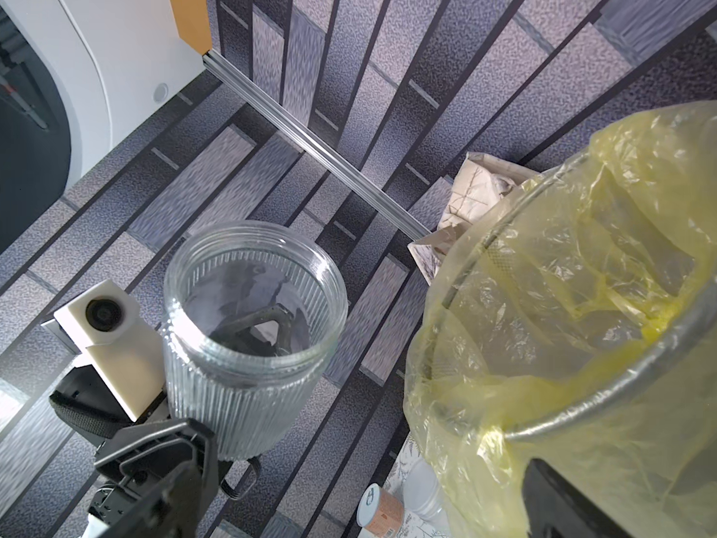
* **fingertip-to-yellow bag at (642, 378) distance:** 4.6 inches.
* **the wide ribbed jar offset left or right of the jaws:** 2.9 inches left.
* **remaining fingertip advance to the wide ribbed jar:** 2.4 inches.
